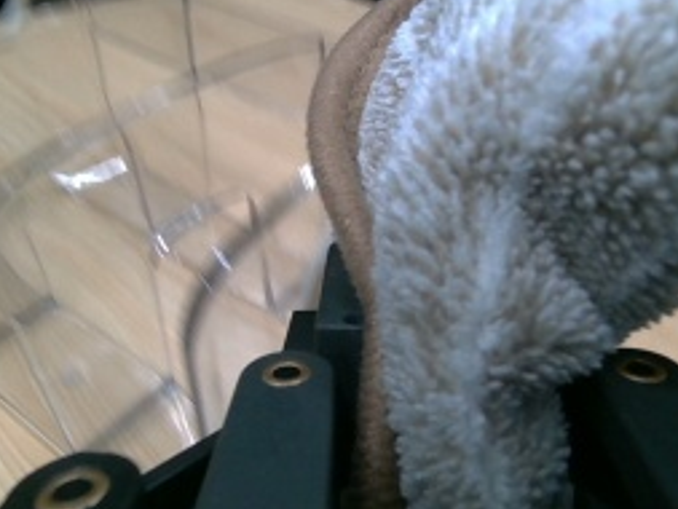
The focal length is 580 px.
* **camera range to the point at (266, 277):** 30 cm.
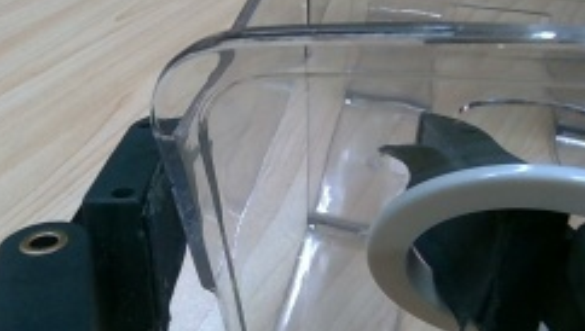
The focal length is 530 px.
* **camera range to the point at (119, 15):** 32 cm.
